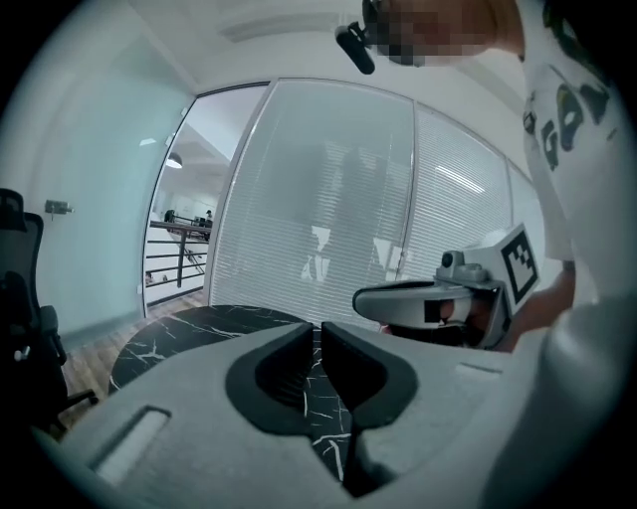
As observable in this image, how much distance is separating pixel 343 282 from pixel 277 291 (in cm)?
38.0

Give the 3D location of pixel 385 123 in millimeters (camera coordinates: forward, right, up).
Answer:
(776, 454, 857)

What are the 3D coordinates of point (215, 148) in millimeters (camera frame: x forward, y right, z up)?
(1640, -1449, 1461)

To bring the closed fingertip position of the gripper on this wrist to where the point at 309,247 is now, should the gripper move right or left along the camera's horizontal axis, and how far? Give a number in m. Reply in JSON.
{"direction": "left", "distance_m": 0.056}

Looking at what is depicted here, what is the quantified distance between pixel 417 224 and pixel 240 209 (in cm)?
105.4

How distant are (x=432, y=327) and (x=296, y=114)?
1.242 meters

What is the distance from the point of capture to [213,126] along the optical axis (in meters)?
1.320

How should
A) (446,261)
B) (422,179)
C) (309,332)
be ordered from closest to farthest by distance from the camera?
(309,332) → (446,261) → (422,179)

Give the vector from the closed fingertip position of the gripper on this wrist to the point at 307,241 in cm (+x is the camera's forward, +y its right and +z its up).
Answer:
(70.5, -6.7, 11.0)

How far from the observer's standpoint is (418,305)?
0.340 feet

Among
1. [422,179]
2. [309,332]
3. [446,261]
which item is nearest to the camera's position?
[309,332]

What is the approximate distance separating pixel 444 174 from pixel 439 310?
115.3 centimetres

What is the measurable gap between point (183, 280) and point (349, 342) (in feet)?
9.435

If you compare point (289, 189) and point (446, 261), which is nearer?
point (446, 261)

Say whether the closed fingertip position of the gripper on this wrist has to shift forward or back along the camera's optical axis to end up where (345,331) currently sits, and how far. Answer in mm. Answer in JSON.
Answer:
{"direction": "back", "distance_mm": 21}

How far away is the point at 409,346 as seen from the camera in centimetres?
6.3

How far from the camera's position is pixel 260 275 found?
833 mm

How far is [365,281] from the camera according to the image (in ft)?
2.628

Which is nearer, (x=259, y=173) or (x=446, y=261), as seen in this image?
(x=446, y=261)

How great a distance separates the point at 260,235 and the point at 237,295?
0.404 meters

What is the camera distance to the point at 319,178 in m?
0.805

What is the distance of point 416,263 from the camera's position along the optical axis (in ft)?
2.555

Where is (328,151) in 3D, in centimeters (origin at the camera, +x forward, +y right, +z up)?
(80.0, 6.6, 59.6)

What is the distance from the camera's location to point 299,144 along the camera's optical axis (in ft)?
2.653

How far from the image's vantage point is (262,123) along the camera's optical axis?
819 mm

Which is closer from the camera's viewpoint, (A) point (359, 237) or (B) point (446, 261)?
(B) point (446, 261)

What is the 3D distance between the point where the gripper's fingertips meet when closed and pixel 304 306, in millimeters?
763
